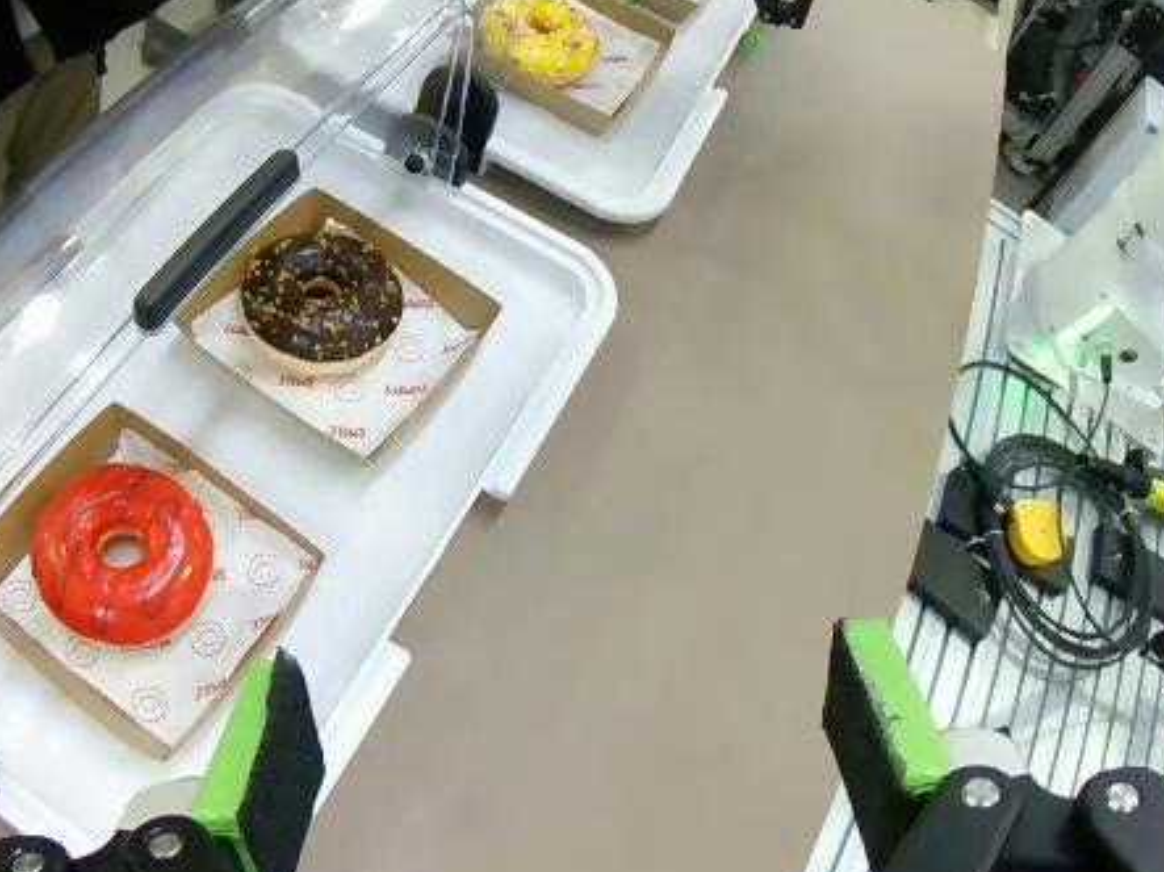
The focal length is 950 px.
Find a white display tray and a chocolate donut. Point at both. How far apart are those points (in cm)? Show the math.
White display tray: at (384, 521), depth ≈ 50.1 cm
Chocolate donut: at (319, 292), depth ≈ 52.9 cm
Offset across the image ≈ 13.0 cm
Depth offset = 52.9 - 50.1 = 2.8 cm
Straight-line distance = sqrt(offset across the image^2 + depth offset^2) = sqrt(13.0^2 + 2.8^2) = 13.3 cm
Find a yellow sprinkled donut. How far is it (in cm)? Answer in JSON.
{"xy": [529, 24], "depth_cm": 69.9}
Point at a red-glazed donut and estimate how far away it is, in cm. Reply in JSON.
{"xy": [109, 602], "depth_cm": 41.8}
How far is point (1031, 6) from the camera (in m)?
1.791
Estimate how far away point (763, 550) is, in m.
0.545
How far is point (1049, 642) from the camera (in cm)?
67.8
